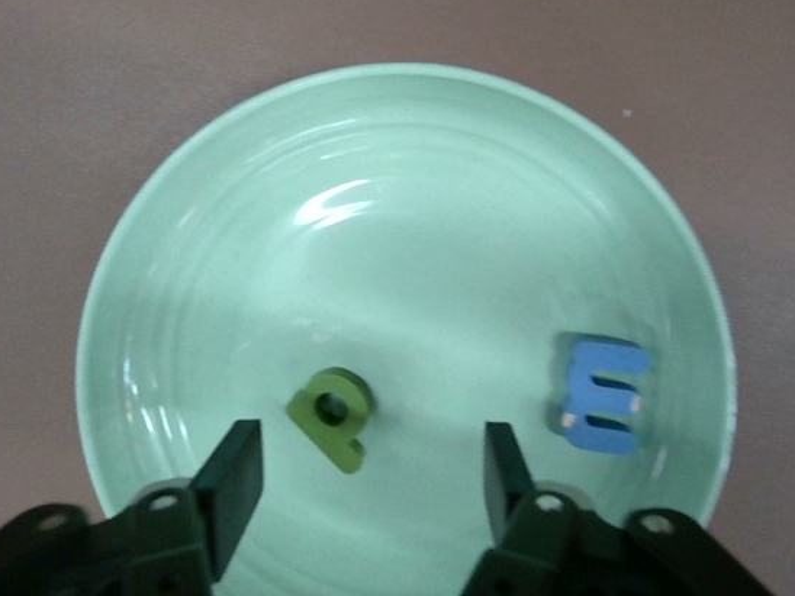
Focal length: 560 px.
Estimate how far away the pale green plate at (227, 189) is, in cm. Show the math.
True size: about 19.5 cm
Edge pixels: (80, 329), (728, 329)
Size in the image = 728 - 80 = 648 px
Distance = focal length * true size / size in the image = 560 * 19.5 / 648 = 16.9 cm
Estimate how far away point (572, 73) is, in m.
0.185
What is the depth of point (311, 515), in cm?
19.6
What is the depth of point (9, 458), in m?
0.203
